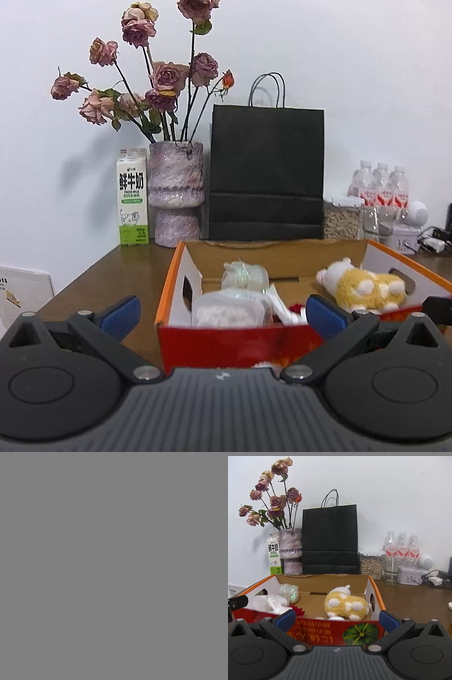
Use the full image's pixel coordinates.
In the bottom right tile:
- Quick check: how far is the seed jar at pixel (x=371, y=564) from the milk carton at pixel (x=273, y=556)?
a: 75.9 centimetres
b: 116.3 centimetres
c: 49.5 centimetres
- c
- I'm wondering how far the point at (x=293, y=565) is from the plush toy at pixel (x=346, y=602).
a: 22.9 centimetres
b: 12.4 centimetres
c: 42.2 centimetres
- c
- In terms of depth, which comes first from the camera: the point at (x=409, y=562) or the box at pixel (x=320, y=630)?
a: the point at (x=409, y=562)
b: the box at pixel (x=320, y=630)
- b
- Estimate the camera's range to the milk carton at pixel (x=273, y=556).
a: 62.1 centimetres
b: 41.6 centimetres
- a
- Could you estimate how far the seed jar at pixel (x=371, y=564) is from the camera?
a: 53.2 centimetres
b: 159.3 centimetres
c: 92.1 centimetres
- a
- Which is nearer in depth, the point at (x=375, y=553) or the plush toy at pixel (x=346, y=602)?
a: the point at (x=375, y=553)
b: the plush toy at pixel (x=346, y=602)
- b
- what depth is the point at (x=312, y=512) at
a: 24.4 centimetres
b: 11.2 centimetres
c: 52.9 centimetres
- c
- How far does the black paper bag at pixel (x=329, y=538) lie from the point of view of this shot?
a: 53.7 centimetres
b: 169.3 centimetres
c: 95.3 centimetres
- a
